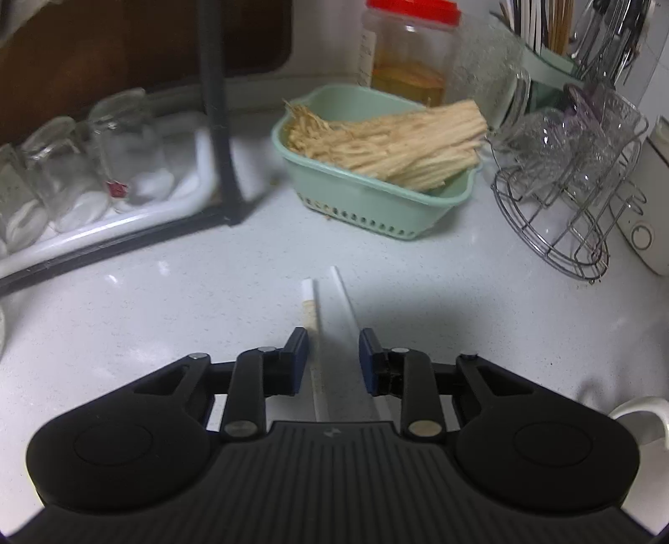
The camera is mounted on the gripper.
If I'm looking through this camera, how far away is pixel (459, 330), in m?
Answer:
around 0.20 metres
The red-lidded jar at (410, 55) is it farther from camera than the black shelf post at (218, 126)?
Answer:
yes
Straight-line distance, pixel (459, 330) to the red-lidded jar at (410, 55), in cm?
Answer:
around 24 centimetres
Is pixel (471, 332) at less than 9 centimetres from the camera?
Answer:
no
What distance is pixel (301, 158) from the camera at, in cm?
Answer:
around 18 centimetres
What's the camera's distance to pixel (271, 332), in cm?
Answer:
around 18 centimetres
